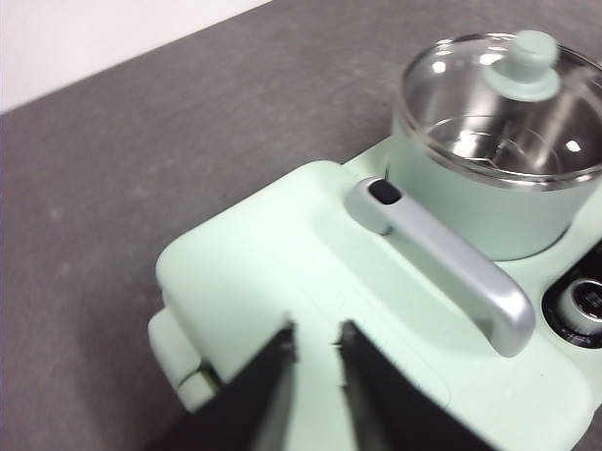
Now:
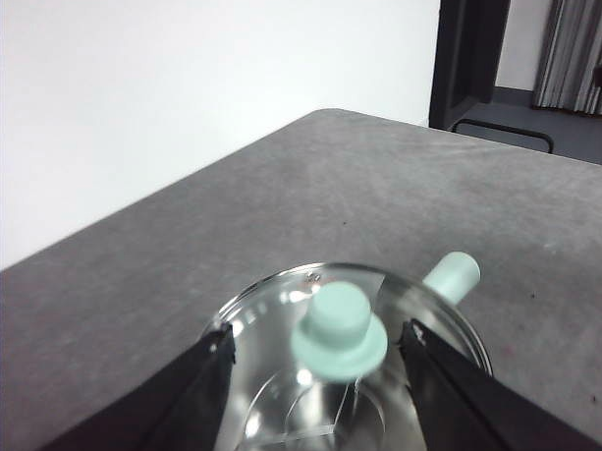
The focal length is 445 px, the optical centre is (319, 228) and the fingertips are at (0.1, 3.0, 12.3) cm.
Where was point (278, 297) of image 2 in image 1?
[471, 58]
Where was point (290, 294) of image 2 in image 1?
[480, 56]
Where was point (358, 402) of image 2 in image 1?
[501, 154]
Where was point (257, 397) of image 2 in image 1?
[432, 130]
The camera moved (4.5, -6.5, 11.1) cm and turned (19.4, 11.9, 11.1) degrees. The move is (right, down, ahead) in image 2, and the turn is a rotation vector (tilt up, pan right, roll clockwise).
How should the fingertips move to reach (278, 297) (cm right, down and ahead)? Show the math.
Match in image 1: (471, 58)
Lens distortion: small
Without the rotation = (471, 58) rotated by (-19.4, -11.9, -11.1) degrees = (349, 205)
Parallax in y = 205 - 297 = -92 px
Pixels from centre = 205 - 228 = -23 px
Depth = (focal length * move down - pixels from centre * move ahead) / parallax = (445 * (-6.5) - (-23) * 11.1) / (-92) = (-2892.5 - (-255.3)) / (-92) = -2637.2 / (-92) = 28.7 cm
Right of the camera = (x - centre x) * depth / focal length = (278 - 319) * 28.7 / 445 = -2.6 cm
Down from the camera = (y - centre y) * depth / focal length = (297 - 228) * 28.7 / 445 = 4.5 cm
Offset = (right, down, depth) - fingertips = (-2.6, 4.5, 28.7) - (0.1, 3.0, 12.3) = (-2.7, 1.5, 16.4) cm
Between the fingers? no
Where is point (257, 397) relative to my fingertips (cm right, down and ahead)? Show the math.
Match in image 1: (432, 130)
Lens distortion: small
Without the rotation = (432, 130) rotated by (-19.4, -11.9, -11.1) degrees = (330, 272)
Parallax in y = 272 - 397 = -125 px
Pixels from centre = 272 - 228 = 44 px
Depth = (focal length * move down - pixels from centre * move ahead) / parallax = (445 * (-6.5) - 44 * 11.1) / (-125) = (-2892.5 - 488.4) / (-125) = -3380.9 / (-125) = 27.0 cm
Right of the camera = (x - centre x) * depth / focal length = (257 - 319) * 27.0 / 445 = -3.8 cm
Down from the camera = (y - centre y) * depth / focal length = (397 - 228) * 27.0 / 445 = 10.3 cm
Offset = (right, down, depth) - fingertips = (-3.8, 10.3, 27.0) - (0.1, 3.0, 12.3) = (-3.9, 7.3, 14.7) cm
Between the fingers? no
